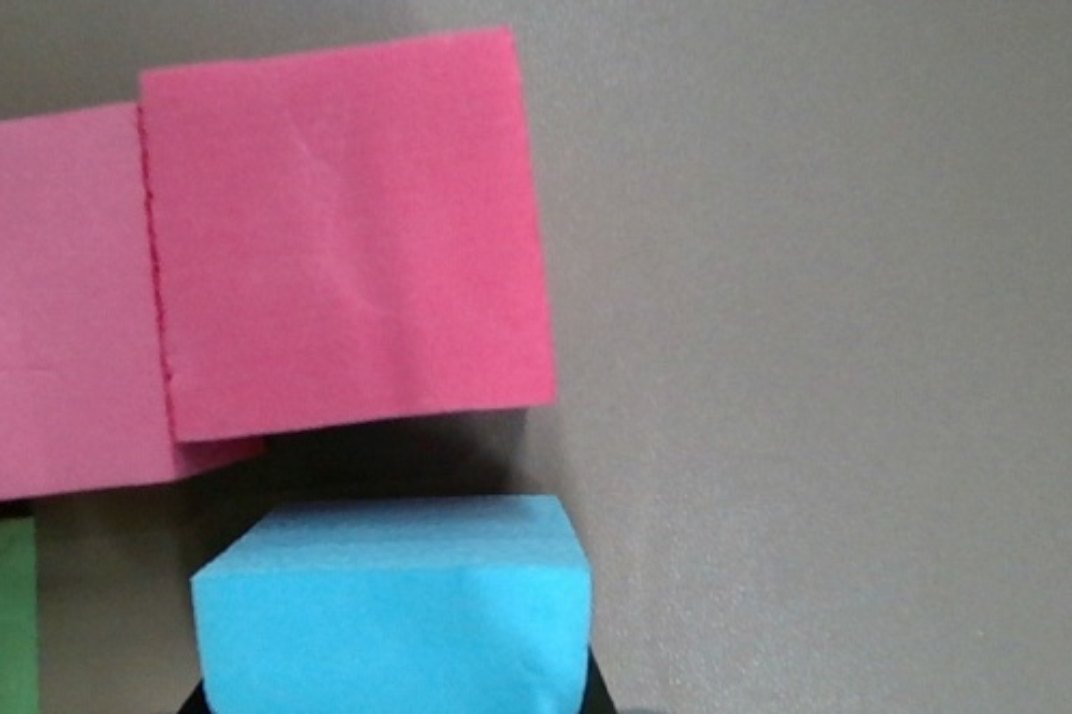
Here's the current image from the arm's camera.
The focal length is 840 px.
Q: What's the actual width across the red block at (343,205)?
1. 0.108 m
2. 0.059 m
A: 2
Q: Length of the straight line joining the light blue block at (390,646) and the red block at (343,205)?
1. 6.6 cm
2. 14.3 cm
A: 1
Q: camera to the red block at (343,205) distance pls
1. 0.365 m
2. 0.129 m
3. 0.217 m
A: 2
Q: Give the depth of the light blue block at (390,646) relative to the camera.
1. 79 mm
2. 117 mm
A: 2
